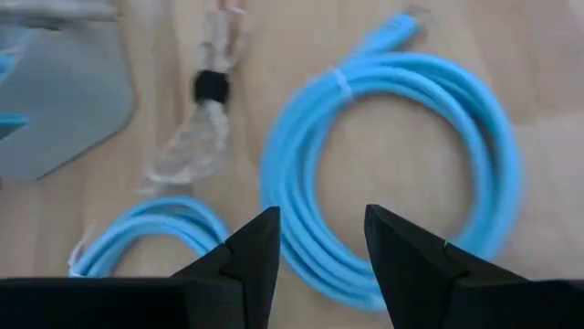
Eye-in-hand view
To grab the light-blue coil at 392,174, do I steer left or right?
right
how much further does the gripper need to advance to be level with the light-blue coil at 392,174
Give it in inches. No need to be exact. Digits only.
2
